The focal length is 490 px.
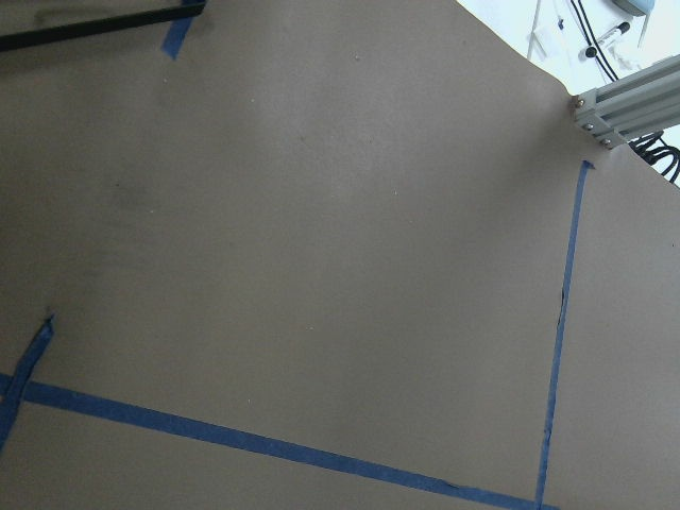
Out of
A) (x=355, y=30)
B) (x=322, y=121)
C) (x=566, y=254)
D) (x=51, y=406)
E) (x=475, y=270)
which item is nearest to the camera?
(x=51, y=406)

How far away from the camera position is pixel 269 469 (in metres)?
0.30

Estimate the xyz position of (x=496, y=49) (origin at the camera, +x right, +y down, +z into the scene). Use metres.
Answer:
(0.147, -0.197, 0.465)

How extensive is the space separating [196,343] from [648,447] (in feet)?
1.60

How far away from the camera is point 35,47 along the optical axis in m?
0.27

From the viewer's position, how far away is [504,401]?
1.361ft

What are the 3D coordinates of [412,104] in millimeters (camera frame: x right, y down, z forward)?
(59, -125, 402)

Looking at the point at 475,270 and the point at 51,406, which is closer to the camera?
the point at 51,406

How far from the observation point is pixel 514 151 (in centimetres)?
46.0

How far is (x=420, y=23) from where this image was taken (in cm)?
41.7

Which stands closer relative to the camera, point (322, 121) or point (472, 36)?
point (322, 121)

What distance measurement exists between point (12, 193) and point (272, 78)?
6.87 inches

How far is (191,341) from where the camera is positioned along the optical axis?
290mm

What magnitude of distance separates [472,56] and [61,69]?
33.4 cm

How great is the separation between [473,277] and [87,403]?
295 mm

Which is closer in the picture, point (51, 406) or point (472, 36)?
point (51, 406)

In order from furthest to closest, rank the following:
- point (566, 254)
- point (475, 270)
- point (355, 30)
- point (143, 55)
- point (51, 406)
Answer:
point (566, 254) > point (475, 270) > point (355, 30) > point (143, 55) > point (51, 406)

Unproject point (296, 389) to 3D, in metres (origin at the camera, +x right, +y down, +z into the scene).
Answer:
(-0.028, 0.085, 0.320)

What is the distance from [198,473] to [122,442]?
1.83 inches

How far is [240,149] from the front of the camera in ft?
1.05

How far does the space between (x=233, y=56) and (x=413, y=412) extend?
28.0 cm

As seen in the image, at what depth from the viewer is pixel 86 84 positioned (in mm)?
277

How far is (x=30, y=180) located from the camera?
257 mm
